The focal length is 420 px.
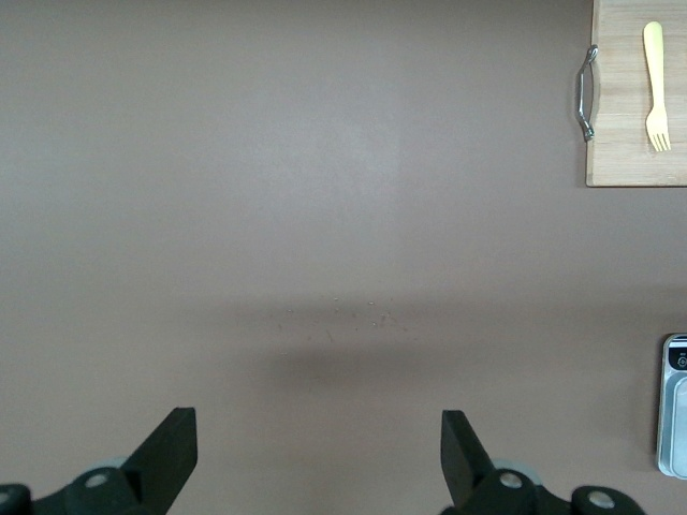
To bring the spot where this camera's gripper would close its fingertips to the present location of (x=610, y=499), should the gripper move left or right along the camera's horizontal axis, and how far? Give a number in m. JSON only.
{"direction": "right", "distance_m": 0.070}

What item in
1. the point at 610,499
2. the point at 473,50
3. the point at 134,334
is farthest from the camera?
the point at 134,334

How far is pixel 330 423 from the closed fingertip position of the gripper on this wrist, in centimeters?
45.4

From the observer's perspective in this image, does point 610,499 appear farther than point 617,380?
No

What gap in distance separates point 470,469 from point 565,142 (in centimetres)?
54.4

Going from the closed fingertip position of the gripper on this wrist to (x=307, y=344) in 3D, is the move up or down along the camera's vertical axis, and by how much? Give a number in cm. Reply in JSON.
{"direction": "down", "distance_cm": 5.2}

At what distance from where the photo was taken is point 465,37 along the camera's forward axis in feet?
1.736

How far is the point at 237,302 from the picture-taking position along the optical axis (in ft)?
1.858

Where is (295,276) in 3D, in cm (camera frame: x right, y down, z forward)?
(-6.9, 1.9, 56.3)

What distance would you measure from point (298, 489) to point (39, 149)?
0.586m

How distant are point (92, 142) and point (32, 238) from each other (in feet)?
0.510

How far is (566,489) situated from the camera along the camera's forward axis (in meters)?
0.599

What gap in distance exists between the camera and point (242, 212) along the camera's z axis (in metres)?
0.553

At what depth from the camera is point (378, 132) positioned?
21.33 inches

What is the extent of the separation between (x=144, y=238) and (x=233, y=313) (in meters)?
0.156

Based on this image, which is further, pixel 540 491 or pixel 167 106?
pixel 167 106

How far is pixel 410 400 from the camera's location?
583mm

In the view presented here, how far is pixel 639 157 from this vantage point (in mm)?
539

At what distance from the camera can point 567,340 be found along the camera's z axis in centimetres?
57.5

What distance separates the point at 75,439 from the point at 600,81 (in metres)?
0.865

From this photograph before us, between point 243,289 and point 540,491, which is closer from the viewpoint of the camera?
point 540,491

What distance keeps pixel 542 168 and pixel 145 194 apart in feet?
1.731

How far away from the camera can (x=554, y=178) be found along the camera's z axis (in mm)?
550

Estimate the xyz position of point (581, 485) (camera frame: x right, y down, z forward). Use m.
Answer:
(0.340, 0.324, 0.598)

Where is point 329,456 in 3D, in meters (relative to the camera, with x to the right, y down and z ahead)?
(-0.025, 0.278, 0.592)

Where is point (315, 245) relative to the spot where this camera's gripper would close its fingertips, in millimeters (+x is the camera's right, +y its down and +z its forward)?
(-32, -85, 394)

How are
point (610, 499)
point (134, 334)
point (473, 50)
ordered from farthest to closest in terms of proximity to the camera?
1. point (134, 334)
2. point (473, 50)
3. point (610, 499)
